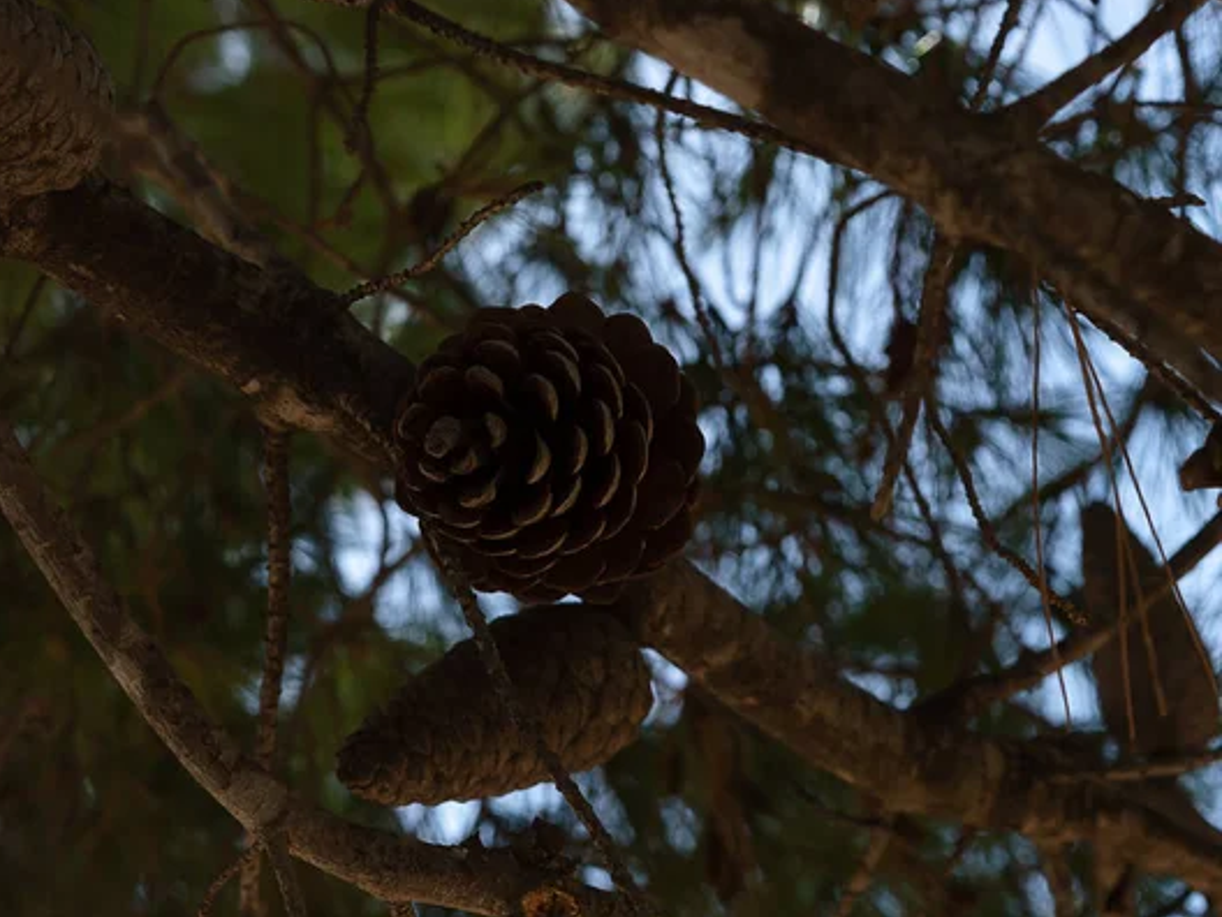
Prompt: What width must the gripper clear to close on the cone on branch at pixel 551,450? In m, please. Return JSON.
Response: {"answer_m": 0.072}

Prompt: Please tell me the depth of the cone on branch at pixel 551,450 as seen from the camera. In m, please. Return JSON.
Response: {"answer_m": 0.515}

